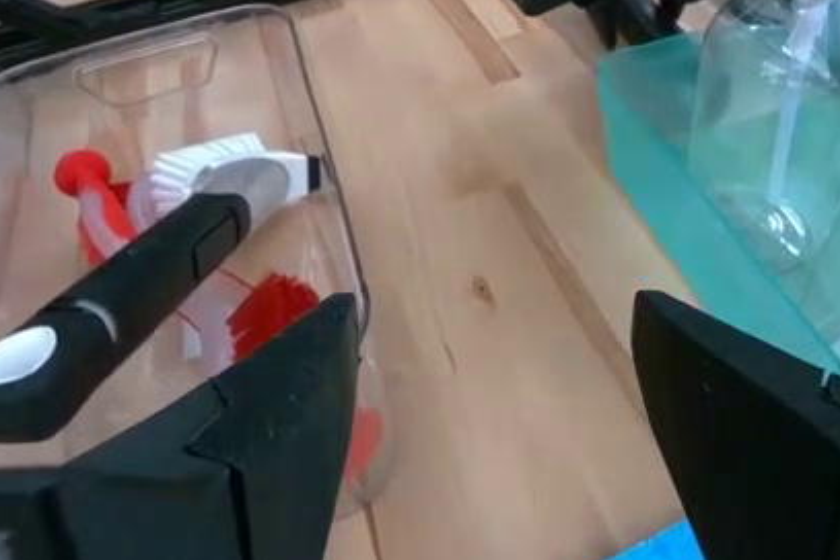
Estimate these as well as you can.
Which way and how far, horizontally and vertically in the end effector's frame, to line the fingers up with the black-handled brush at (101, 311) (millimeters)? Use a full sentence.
The alignment correction needed for the black-handled brush at (101, 311) in the gripper's own frame is 132 mm to the left and 59 mm down.
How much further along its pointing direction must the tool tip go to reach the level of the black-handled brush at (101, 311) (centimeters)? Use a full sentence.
In the pointing direction, the distance still to close between the jaws and the black-handled brush at (101, 311) is 11.0 cm.
